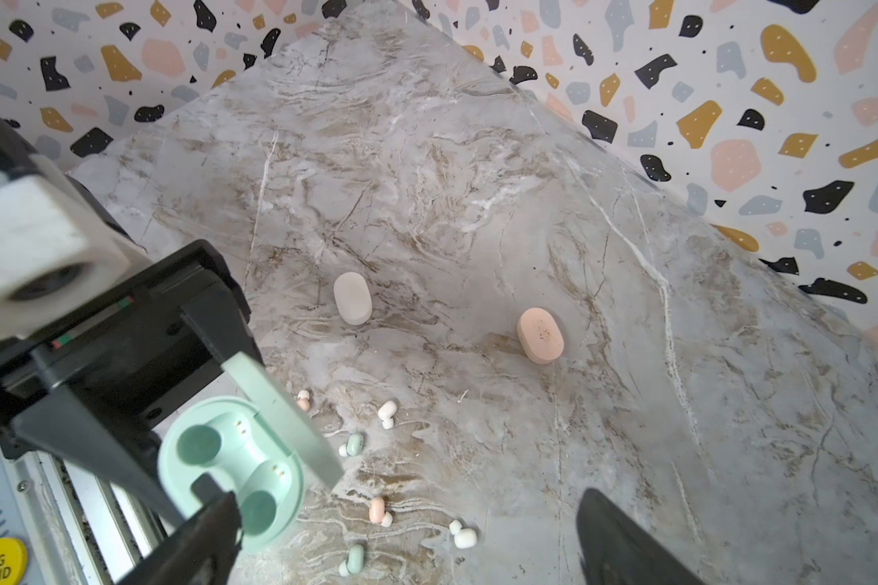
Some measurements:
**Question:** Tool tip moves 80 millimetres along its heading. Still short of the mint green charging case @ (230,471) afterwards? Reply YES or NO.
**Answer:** NO.

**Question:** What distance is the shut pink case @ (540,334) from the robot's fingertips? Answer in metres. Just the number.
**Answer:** 0.330

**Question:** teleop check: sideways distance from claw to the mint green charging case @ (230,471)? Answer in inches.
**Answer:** 2.6 to the left

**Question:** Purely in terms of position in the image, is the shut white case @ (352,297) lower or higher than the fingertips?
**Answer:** Higher.

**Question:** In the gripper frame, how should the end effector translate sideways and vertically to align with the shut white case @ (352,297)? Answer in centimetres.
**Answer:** 6.1 to the left, then 8.6 down

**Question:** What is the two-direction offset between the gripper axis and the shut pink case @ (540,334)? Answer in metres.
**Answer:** 0.150 to the right, then 0.110 down

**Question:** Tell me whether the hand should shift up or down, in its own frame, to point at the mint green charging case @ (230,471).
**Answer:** down

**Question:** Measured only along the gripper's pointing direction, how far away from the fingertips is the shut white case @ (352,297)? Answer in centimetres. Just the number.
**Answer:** 31.2

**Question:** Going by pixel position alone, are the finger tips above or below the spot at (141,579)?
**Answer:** Above.

